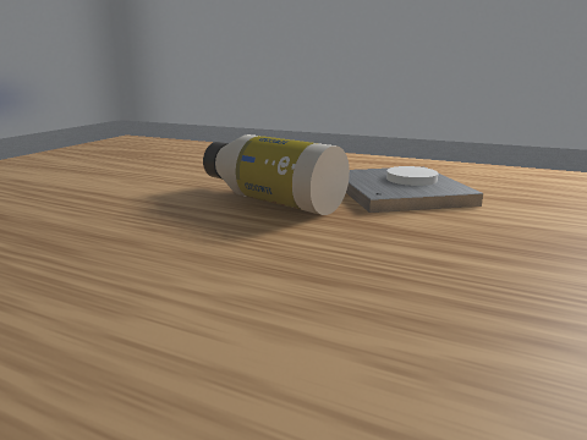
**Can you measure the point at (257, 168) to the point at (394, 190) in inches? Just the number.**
4.1

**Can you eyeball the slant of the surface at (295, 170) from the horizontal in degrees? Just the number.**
67

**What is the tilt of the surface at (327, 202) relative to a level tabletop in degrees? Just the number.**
90

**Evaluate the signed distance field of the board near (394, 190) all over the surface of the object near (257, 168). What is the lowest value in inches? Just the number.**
0.5

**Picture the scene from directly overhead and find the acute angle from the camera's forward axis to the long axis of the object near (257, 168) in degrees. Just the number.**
52

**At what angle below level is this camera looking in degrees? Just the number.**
19

